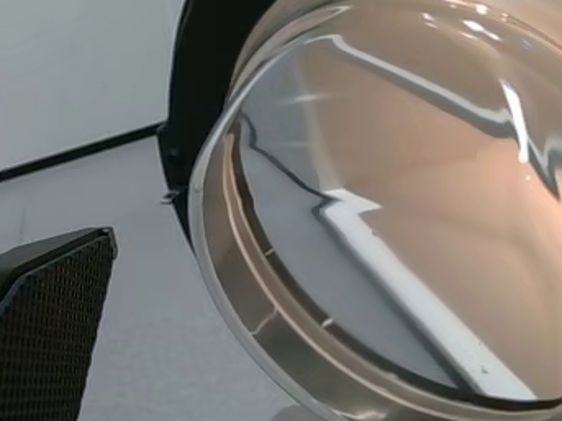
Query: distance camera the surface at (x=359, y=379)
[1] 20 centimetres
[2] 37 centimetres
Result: [2]
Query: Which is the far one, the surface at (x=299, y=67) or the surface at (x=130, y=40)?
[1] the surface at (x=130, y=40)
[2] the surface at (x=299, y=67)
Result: [1]
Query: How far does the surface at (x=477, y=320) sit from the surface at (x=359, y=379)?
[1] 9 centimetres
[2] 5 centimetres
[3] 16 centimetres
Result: [1]
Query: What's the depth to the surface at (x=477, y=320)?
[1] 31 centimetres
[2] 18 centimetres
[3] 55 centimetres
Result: [1]
